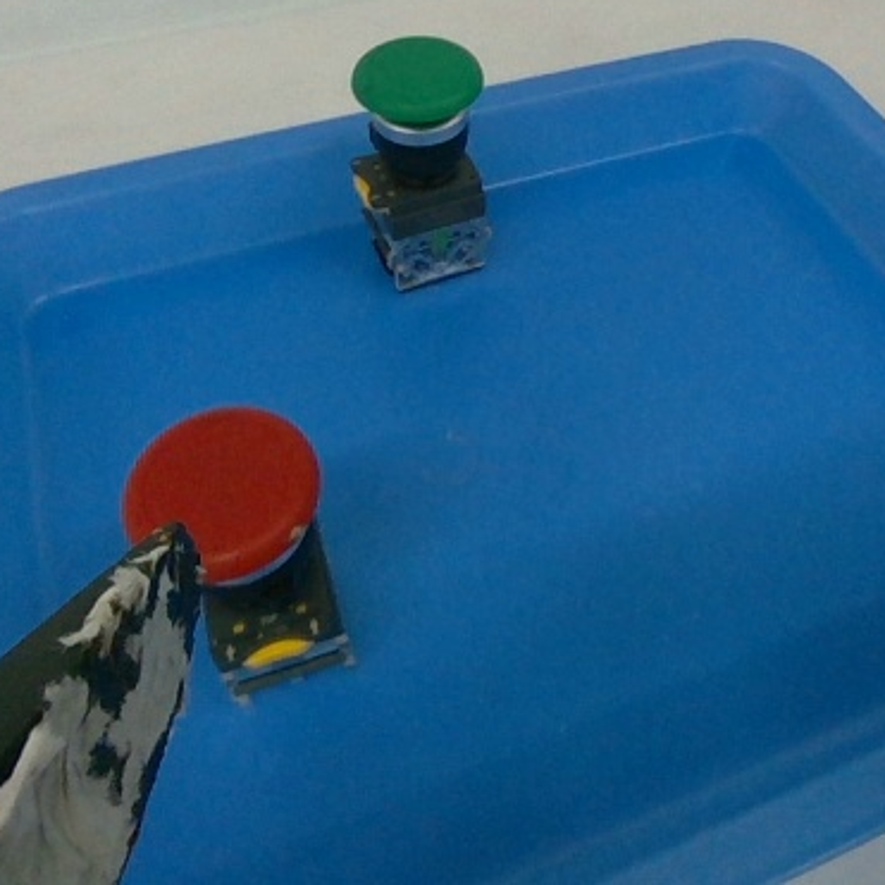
If image x increased to the left instead, would the x of the green button near (416, 84) minus the x of the red button near (230, 473) be positive or negative?
negative
Looking at a transparency of this image from the side where it reads correctly, is the tray near (671, 473) to the right or left?
right
Once the photo is flipped left to right, which side of the frame holds the red button near (230, 473), right or left?
right
In image coordinates where y increases downward, which object has the smaller y value: the red button near (230, 473) or the green button near (416, 84)?
the green button
